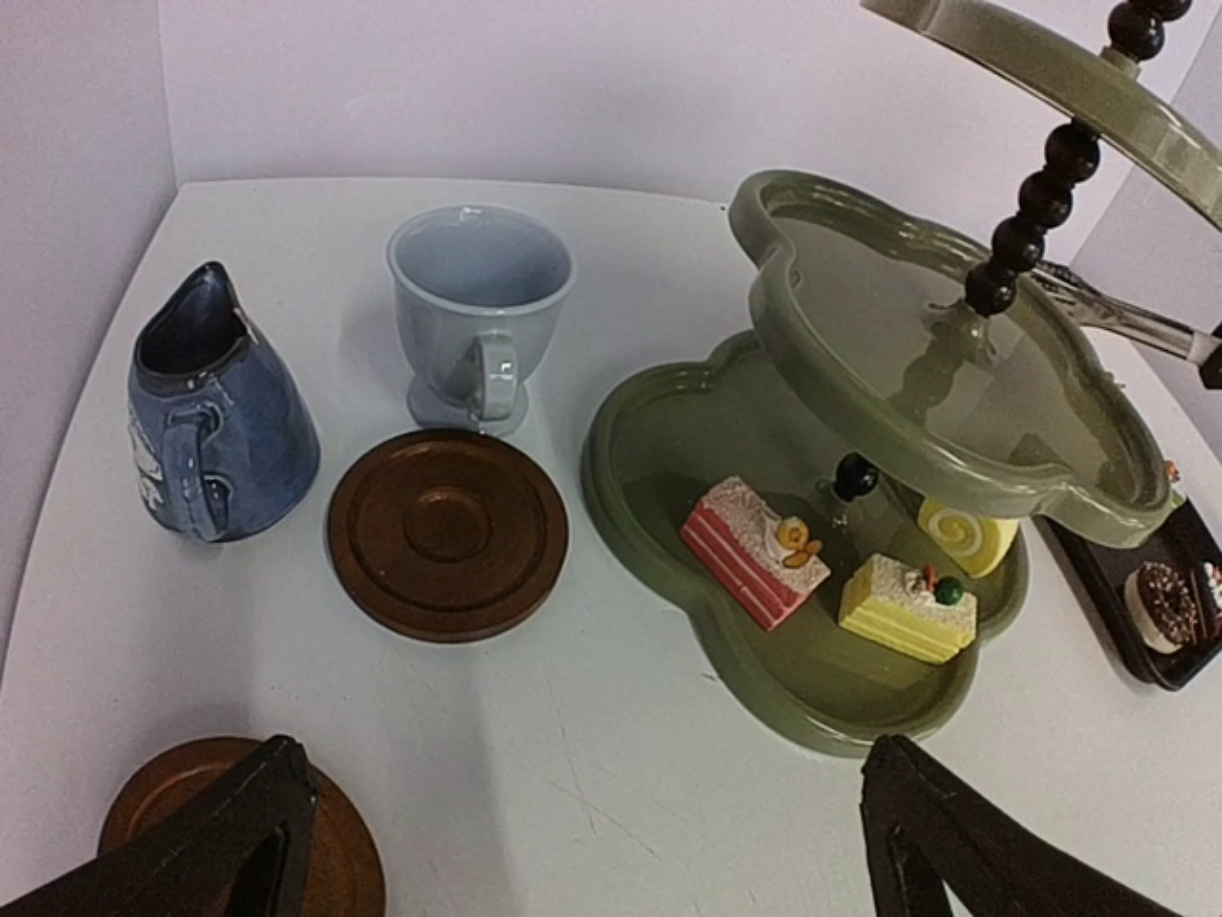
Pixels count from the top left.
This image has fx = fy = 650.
the brown round saucer at 447,526 - width: 0.11 m.
estimated 3D distance, the dark-blue cup at 222,428 to the brown round saucer at 447,526: 0.11 m.
farther one between the dark-blue cup and the brown round saucer at 447,526: The brown round saucer.
